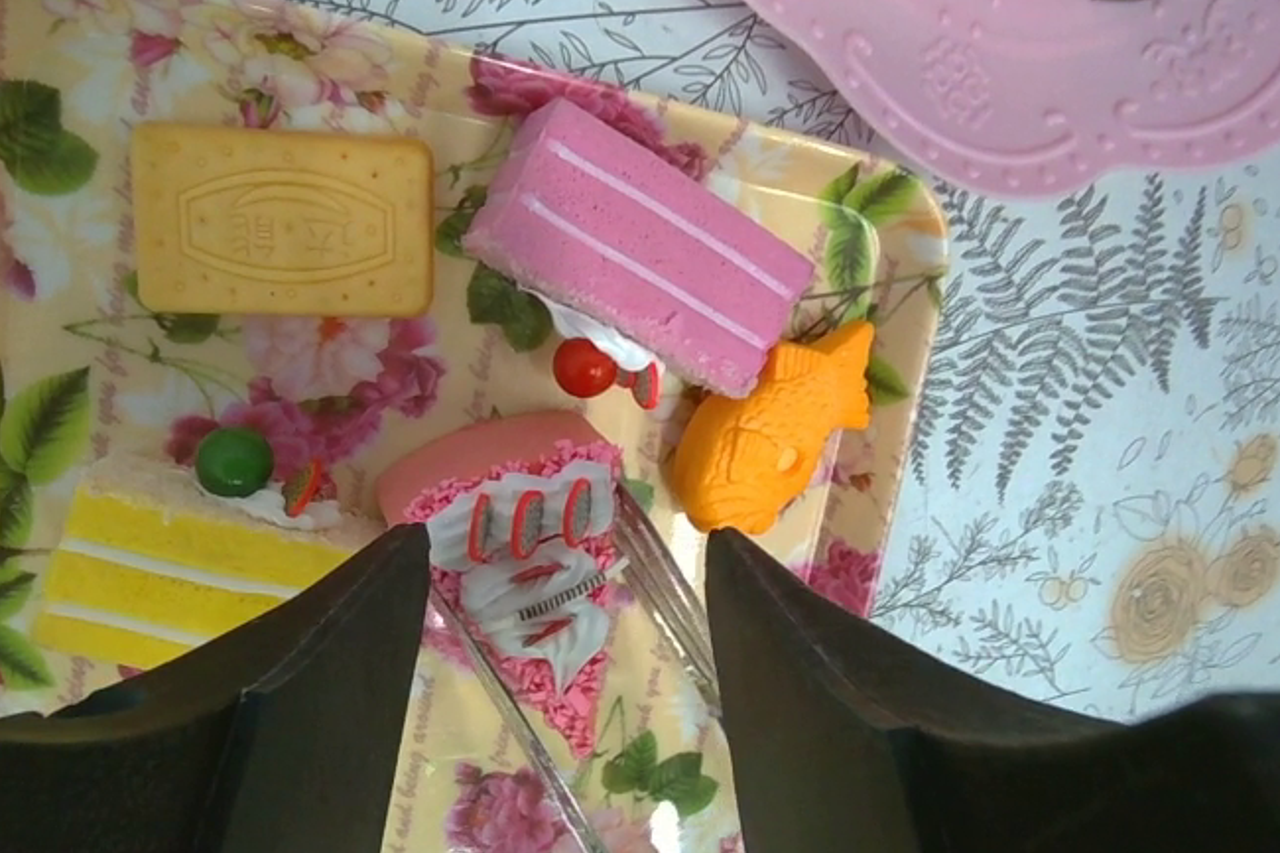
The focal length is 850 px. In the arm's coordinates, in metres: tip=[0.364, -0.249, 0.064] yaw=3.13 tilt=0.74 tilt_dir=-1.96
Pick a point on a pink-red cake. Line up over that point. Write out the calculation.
Pink-red cake: pixel (603, 229)
Where the gripper would land: (532, 508)
Gap right in the picture ≈ 0.014 m
Gap up in the picture ≈ 0.055 m
Picture right, in the arm's axes = (cos(yaw), sin(yaw)) = (cos(3.13), sin(3.13)) = (-1.000, 0.012)
Picture up, in the arm's axes = (-sin(yaw), cos(yaw)) = (-0.012, -1.000)
Move = gap right · picture right + gap up · picture up = 0.014 · (-1.000, 0.012) + 0.055 · (-0.012, -1.000) = (-0.015, -0.055) m
Goal = tip + move = (0.364, -0.249) + (-0.015, -0.055) = (0.349, -0.304) m
Distance to move = √((-0.015)² + (-0.055)²) = 0.057 m
Lined up before the move (within 0.02 m)? 0.057 ≥ 0.02, so no
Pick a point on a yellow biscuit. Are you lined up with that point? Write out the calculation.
Yellow biscuit: pixel (284, 215)
Where the gripper would land: (532, 508)
Gap right in the picture ≈ -0.044 m
Gap up in the picture ≈ 0.058 m
Picture right, in the arm's axes = (cos(yaw), sin(yaw)) = (cos(3.13), sin(3.13)) = (-1.000, 0.012)
Picture up, in the arm's axes = (-sin(yaw), cos(yaw)) = (-0.012, -1.000)
Move = gap right · picture right + gap up · picture up = -0.044 · (-1.000, 0.012) + 0.058 · (-0.012, -1.000) = (0.043, -0.059) m
Goal = tip + move = (0.364, -0.249) + (0.043, -0.059) = (0.407, -0.308) m
Distance to move = √(0.043² + (-0.059)²) = 0.073 m
Lined up (within 0.02 m)? 0.073 ≥ 0.02, so no
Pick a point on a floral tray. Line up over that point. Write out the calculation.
Floral tray: pixel (81, 44)
Where the gripper would land: (532, 508)
Gap right in the picture ≈ -0.078 m
Gap up in the picture ≈ 0.089 m
Picture right, in the arm's axes = (cos(yaw), sin(yaw)) = (cos(3.13), sin(3.13)) = (-1.000, 0.012)
Picture up, in the arm's axes = (-sin(yaw), cos(yaw)) = (-0.012, -1.000)
Move = gap right · picture right + gap up · picture up = -0.078 · (-1.000, 0.012) + 0.089 · (-0.012, -1.000) = (0.077, -0.090) m
Goal = tip + move = (0.364, -0.249) + (0.077, -0.090) = (0.441, -0.339) m
Distance to move = √(0.077² + (-0.090)²) = 0.118 m
Lined up before the move (within 0.02 m)? 0.118 ≥ 0.02, so no
